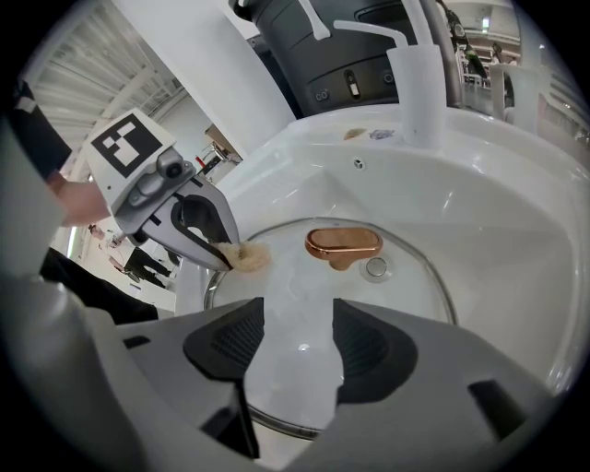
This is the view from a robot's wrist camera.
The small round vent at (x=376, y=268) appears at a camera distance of 9 in.
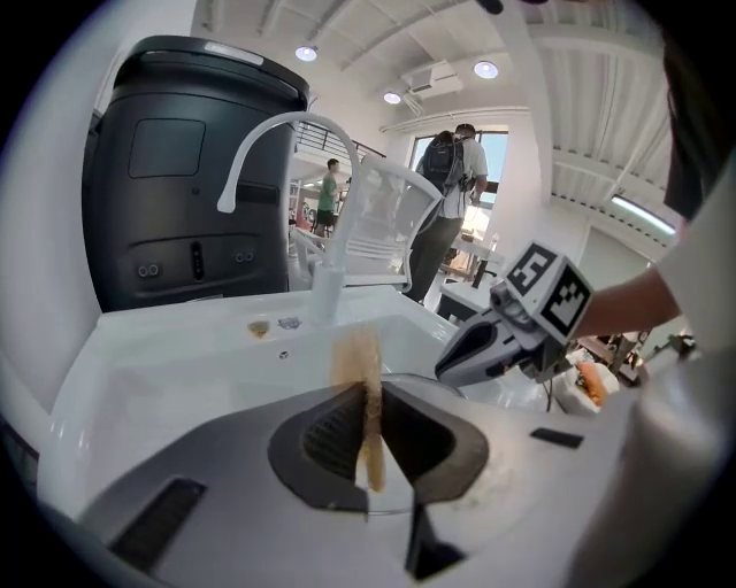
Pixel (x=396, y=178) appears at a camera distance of 22 in.
